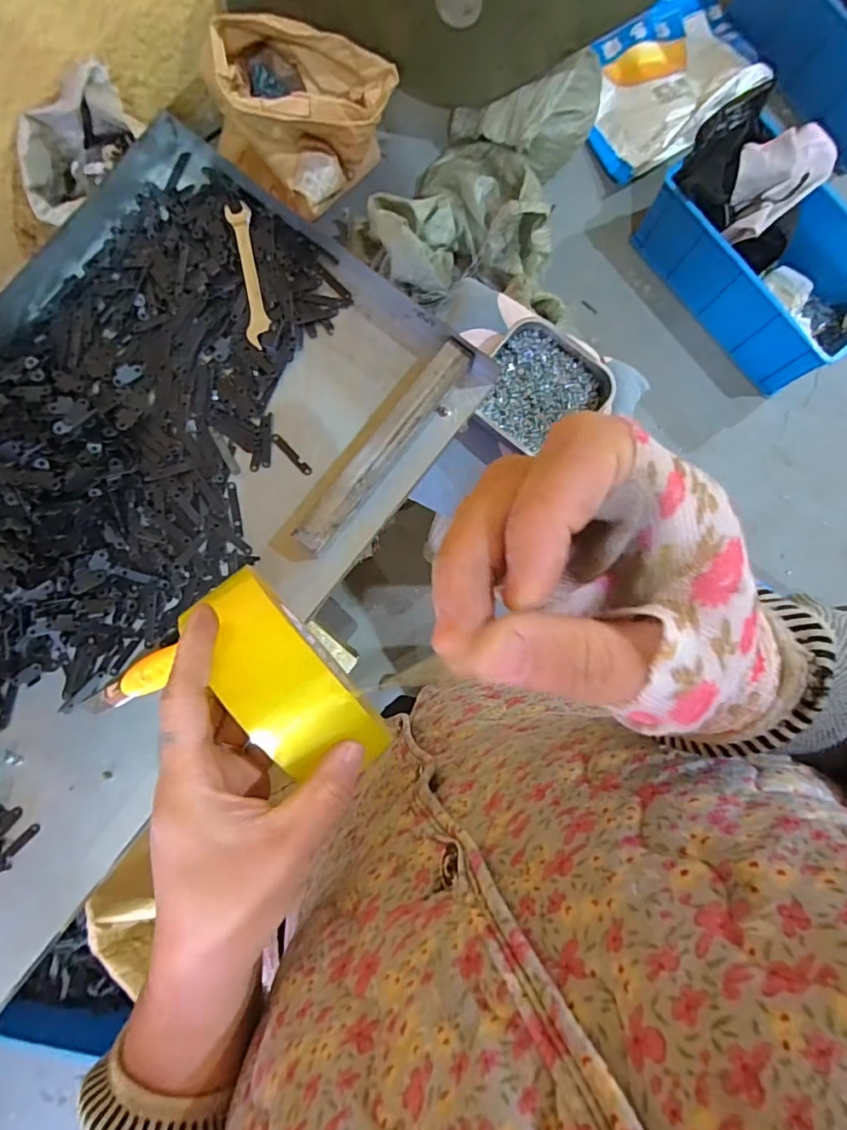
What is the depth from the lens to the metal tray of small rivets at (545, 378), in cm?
75.8
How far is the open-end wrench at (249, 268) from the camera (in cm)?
50.4
